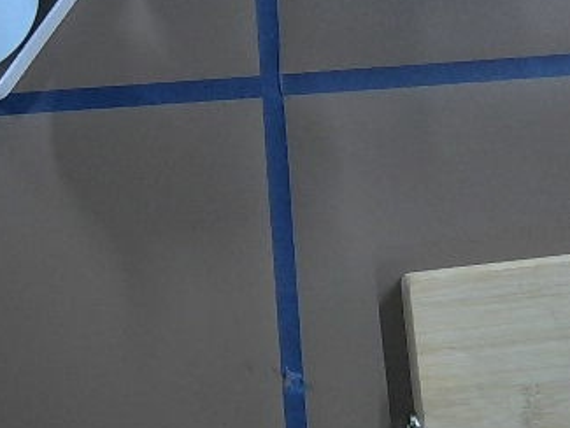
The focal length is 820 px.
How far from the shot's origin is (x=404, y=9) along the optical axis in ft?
1.20

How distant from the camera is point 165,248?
36.0cm

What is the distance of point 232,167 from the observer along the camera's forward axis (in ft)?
1.19

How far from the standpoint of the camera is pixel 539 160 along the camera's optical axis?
36.4 centimetres

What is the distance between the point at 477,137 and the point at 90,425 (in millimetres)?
213

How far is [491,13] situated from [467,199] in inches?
3.29

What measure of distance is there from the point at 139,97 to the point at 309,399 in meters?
0.15

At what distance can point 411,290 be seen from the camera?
1.144ft

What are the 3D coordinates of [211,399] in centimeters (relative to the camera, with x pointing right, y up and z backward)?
(-3.2, -8.2, -35.7)

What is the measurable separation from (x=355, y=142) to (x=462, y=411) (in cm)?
12.5

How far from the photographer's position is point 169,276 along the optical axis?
0.36 meters

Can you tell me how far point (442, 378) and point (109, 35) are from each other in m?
0.21

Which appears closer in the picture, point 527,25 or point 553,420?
point 553,420

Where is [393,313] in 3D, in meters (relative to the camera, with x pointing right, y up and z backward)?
(0.048, -0.044, -0.360)

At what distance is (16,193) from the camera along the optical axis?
1.178ft

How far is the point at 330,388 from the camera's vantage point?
1.176 ft

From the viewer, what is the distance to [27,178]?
36.0 cm

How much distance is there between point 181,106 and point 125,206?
0.05 m

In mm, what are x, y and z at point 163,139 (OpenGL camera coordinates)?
(-53, 33, -362)
